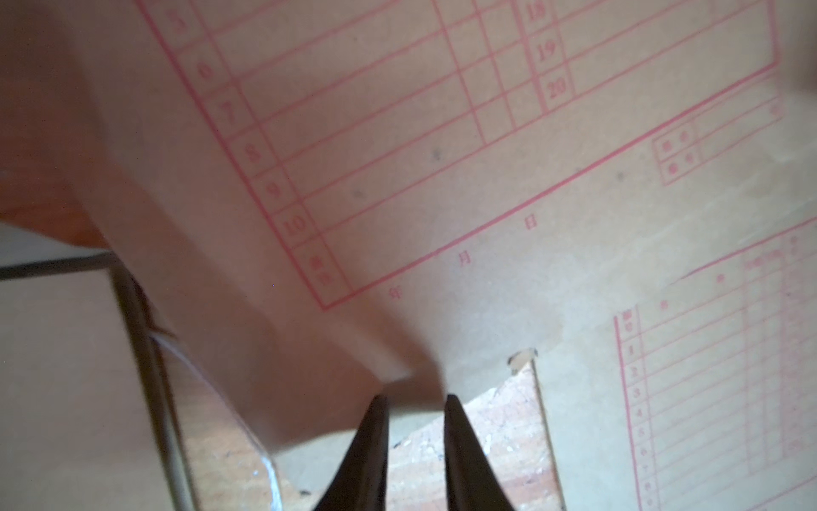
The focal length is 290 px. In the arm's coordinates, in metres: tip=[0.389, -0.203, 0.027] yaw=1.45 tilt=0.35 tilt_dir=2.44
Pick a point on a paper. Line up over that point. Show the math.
Paper: at (384, 190)
Where the gripper would land: (412, 403)
Offset right in the picture ≈ -0.007 m
Offset up in the picture ≈ 0.068 m
Picture right, in the arm's axes = (cos(yaw), sin(yaw)) = (cos(1.45), sin(1.45)) = (0.121, 0.993)
Picture up, in the arm's axes = (-sin(yaw), cos(yaw)) = (-0.993, 0.121)
Move = offset right × picture right + offset up × picture up = -0.007 × (0.121, 0.993) + 0.068 × (-0.993, 0.121) = (-0.068, 0.001) m
New position = tip + move = (0.389, -0.203) + (-0.068, 0.001) = (0.321, -0.202) m
Length of the move = √((-0.068)² + 0.001²) = 0.068 m
Lined up before the move (within 0.02 m)? 0.068 ≥ 0.02, so no
